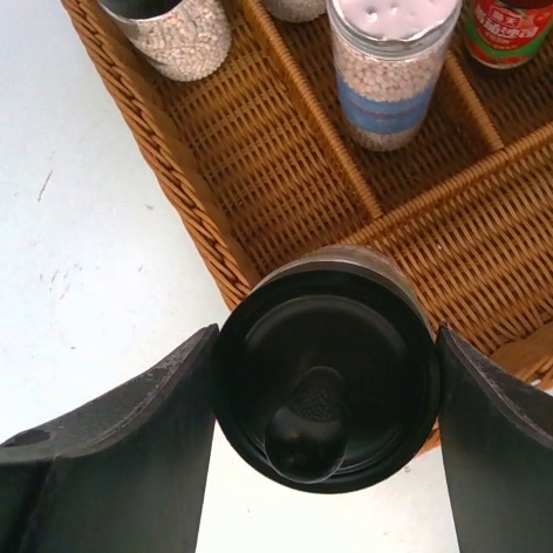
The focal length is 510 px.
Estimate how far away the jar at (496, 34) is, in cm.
30.9
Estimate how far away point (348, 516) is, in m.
0.35
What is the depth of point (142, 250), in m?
0.37
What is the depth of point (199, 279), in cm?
36.8
